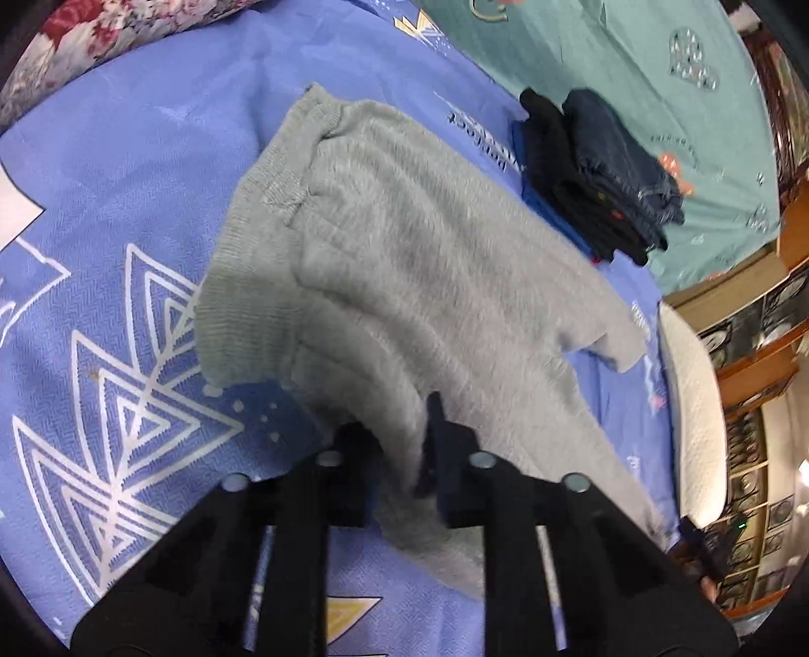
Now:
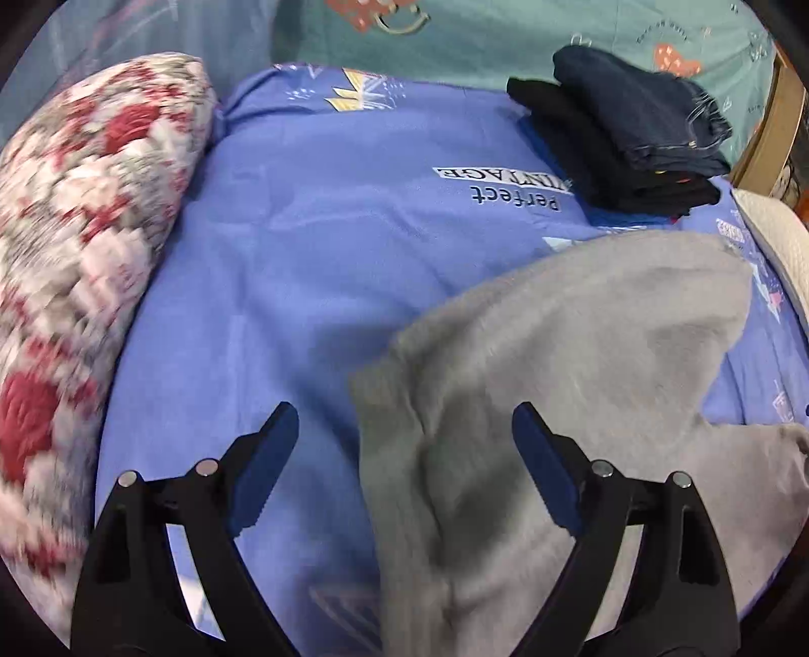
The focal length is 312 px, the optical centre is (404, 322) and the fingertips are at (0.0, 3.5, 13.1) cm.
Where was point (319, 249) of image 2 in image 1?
[322, 73]
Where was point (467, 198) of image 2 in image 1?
[443, 113]
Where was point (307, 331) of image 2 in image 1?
[284, 98]
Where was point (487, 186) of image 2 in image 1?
[462, 119]
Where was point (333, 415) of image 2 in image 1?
[263, 138]
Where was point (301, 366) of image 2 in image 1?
[264, 107]
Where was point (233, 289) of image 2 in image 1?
[253, 53]
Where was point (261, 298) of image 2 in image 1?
[267, 68]
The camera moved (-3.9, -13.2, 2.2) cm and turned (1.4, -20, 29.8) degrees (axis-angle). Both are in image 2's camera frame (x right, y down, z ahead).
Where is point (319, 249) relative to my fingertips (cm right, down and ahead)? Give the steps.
In image 1: (322, 73)
Lens distortion: too large to triangulate
Depth ≈ 24.6 cm
Right of the camera ≈ -7.0 cm
Down from the camera ≈ -6.0 cm
From the fingertips = (right, down, depth) - fingertips = (-7.0, -6.0, 24.6) - (0.0, 3.5, 13.1) = (-7.0, -9.5, 11.5) cm
If I closed now, would that point be between the fingertips? no
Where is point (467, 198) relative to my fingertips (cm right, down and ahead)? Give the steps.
In image 1: (443, 113)
Lens distortion: too large to triangulate
Depth ≈ 27.0 cm
Right of the camera ≈ 5.9 cm
Down from the camera ≈ -11.5 cm
From the fingertips = (right, down, depth) - fingertips = (5.9, -11.5, 27.0) - (0.0, 3.5, 13.1) = (5.9, -15.0, 13.9) cm
If I closed now, would that point be between the fingertips? no
